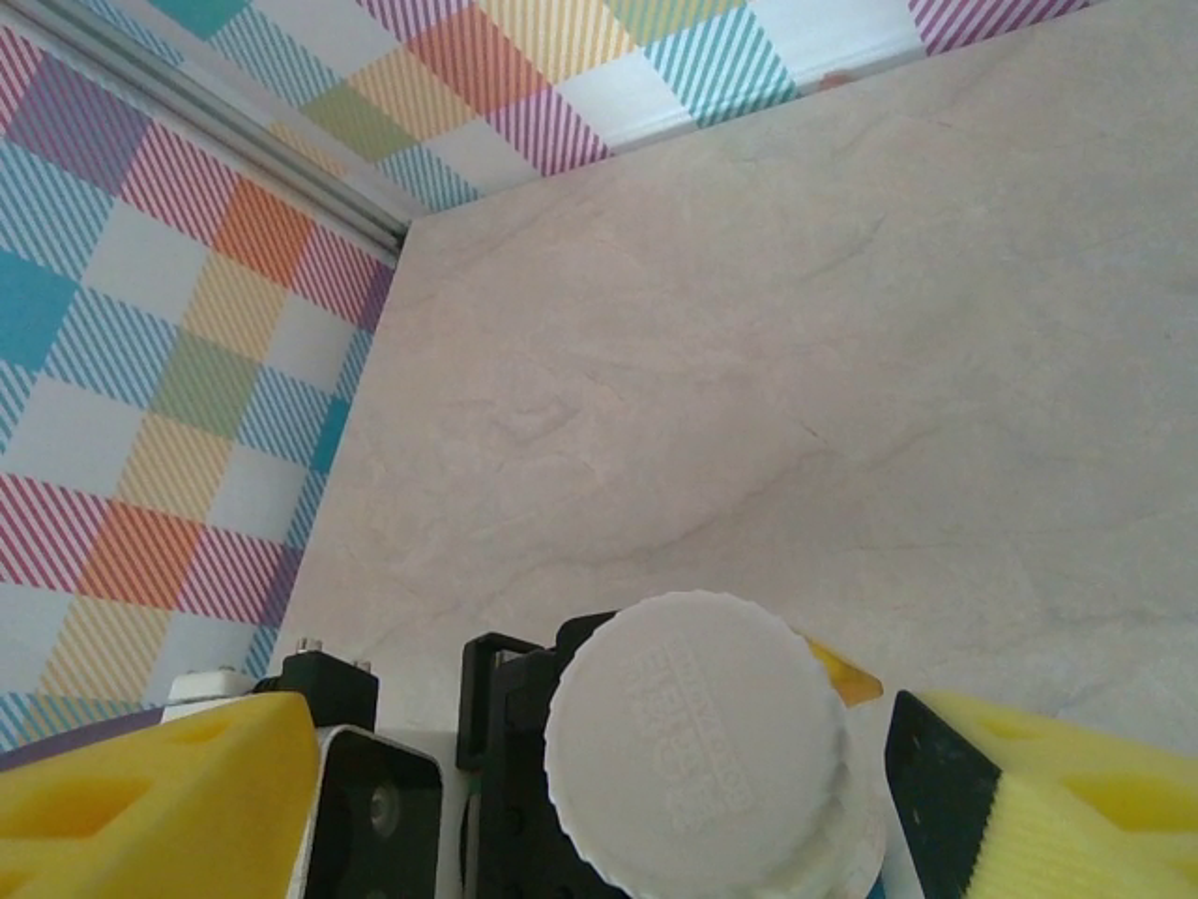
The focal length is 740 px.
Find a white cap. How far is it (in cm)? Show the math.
Location: (704, 785)
Opposite edges: (547, 745), (847, 745)
Span in the image = 847 − 547 = 300 px
True span ≈ 3.7 cm
Distance = focal length × true span ÷ span in the image = 740 × 3.7 ÷ 300 = 9.1 cm
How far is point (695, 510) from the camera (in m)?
0.463
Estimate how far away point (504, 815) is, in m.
0.179
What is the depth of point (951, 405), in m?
0.385
